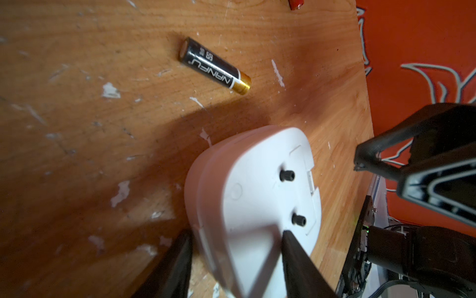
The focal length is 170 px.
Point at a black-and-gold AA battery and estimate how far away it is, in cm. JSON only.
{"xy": [199, 58], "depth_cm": 9.4}
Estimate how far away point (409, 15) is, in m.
0.381
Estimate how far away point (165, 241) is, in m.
0.091
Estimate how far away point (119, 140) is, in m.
0.078
